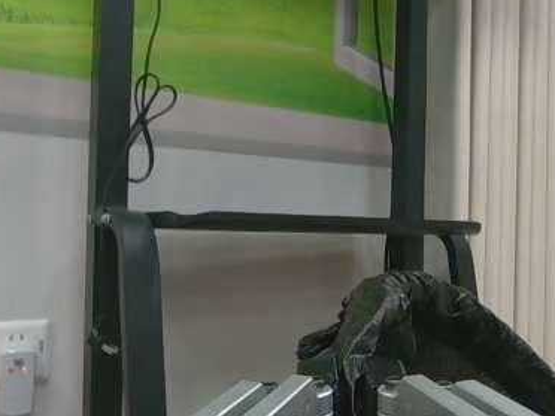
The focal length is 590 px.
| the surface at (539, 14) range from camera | 115.6 cm |
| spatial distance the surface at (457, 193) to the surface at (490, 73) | 23.8 cm |
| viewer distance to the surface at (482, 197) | 106.8 cm |
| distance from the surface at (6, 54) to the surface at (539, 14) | 96.4 cm |
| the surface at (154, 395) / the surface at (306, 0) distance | 73.9 cm |
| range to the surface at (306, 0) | 105.9 cm |
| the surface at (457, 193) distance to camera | 104.9 cm |
